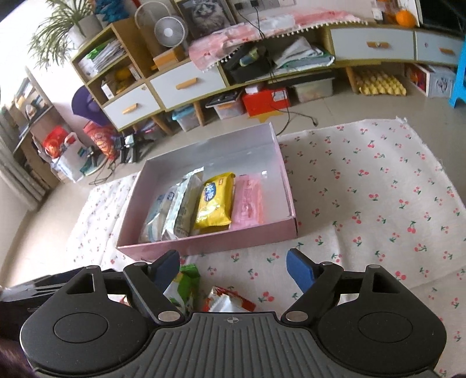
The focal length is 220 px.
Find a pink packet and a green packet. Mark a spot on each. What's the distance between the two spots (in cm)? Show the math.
Pink packet: at (246, 214), depth ≈ 26.2 cm
Green packet: at (182, 292), depth ≈ 21.4 cm
Gap in the image plane ≈ 10.8 cm
Depth gap = 26.2 - 21.4 = 4.8 cm
Straight-line distance = √(gap in the image plane² + depth gap²) = √(10.8² + 4.8²) = 11.8 cm
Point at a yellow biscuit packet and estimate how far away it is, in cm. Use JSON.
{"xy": [214, 210], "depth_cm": 27.7}
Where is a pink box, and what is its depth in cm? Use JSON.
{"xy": [251, 150], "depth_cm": 37.8}
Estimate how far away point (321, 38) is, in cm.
76.9
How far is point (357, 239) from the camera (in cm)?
21.8
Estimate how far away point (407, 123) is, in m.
0.277
